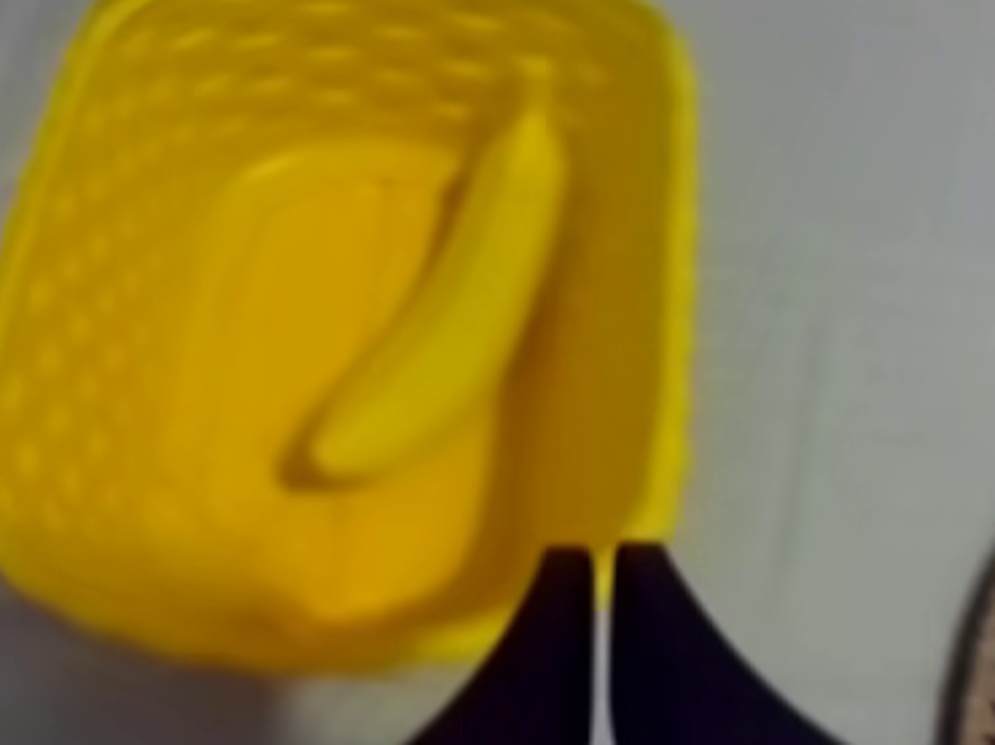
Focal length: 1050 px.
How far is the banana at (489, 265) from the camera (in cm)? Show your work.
Physical size ≈ 14.0 cm
Edge pixels: (362, 479), (561, 147)
Apparent size = sqrt((561 - 362)^2 + (479 - 147)^2) = 387 px
Distance from the camera = focal length * physical size / apparent size = 1050 * 14.0 / 387 = 38.0 cm
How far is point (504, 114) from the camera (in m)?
0.381
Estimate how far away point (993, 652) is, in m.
0.358
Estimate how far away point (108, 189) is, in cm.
31.3
